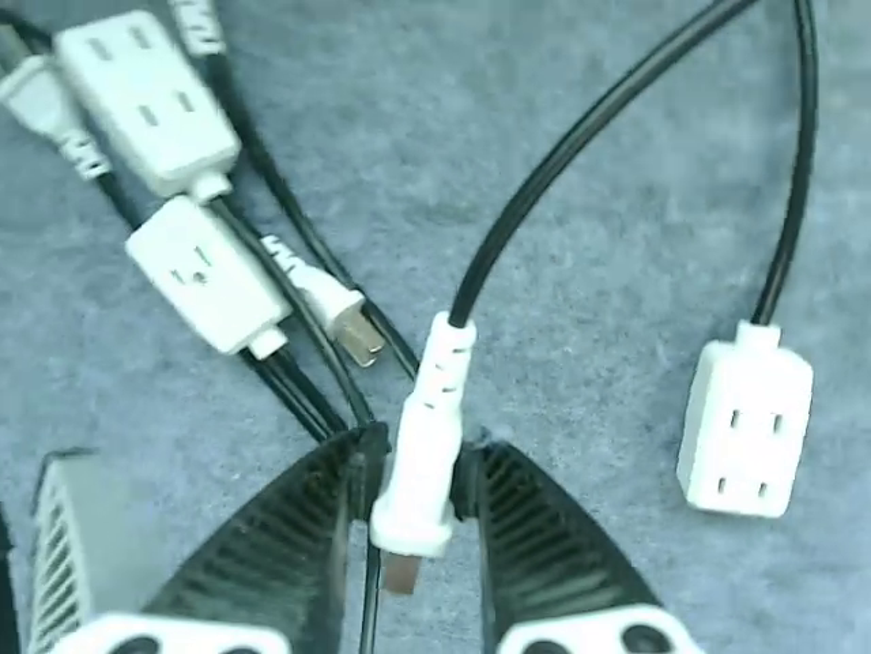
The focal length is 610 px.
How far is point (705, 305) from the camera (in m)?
0.192
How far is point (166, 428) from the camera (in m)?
0.244
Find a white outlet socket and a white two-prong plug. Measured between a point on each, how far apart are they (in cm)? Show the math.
White outlet socket: at (741, 416), depth: about 17.8 cm
White two-prong plug: at (415, 477), depth: about 11.6 cm
Gap across the image: about 9.1 cm
Depth gap = 17.8 - 11.6 = 6.2 cm
Distance = sqrt(gap across the image^2 + depth gap^2) = sqrt(9.1^2 + 6.2^2) = 11.0 cm
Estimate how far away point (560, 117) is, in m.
0.188
